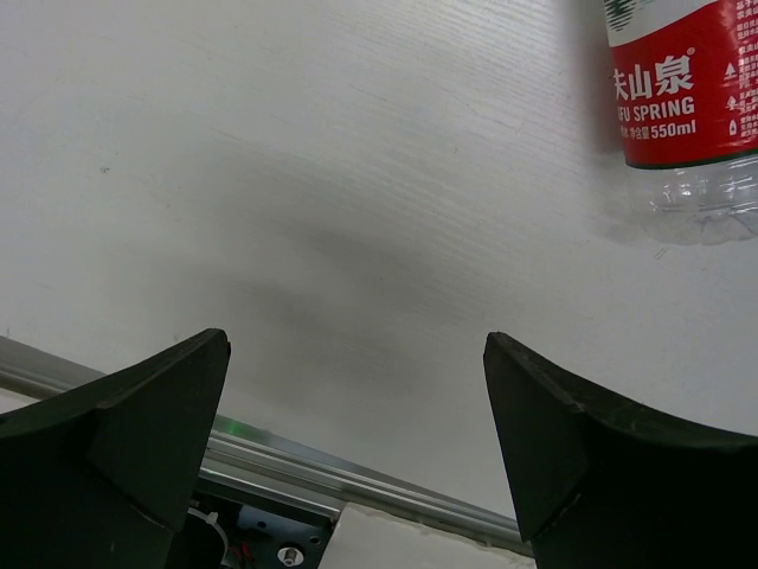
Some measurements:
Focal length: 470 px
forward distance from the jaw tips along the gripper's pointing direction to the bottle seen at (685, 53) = 87 mm
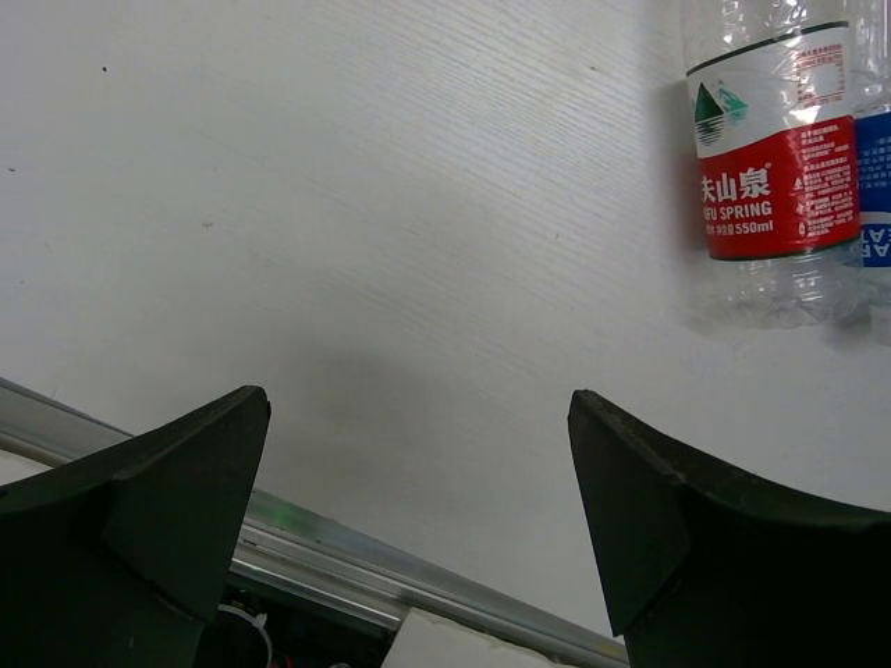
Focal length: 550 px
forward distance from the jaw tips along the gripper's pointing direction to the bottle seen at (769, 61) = 149 mm
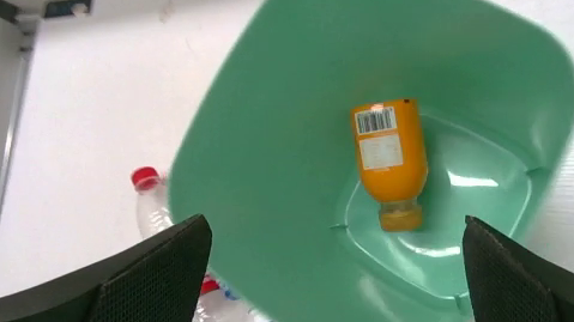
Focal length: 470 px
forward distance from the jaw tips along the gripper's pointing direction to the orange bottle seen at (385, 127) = 222 mm
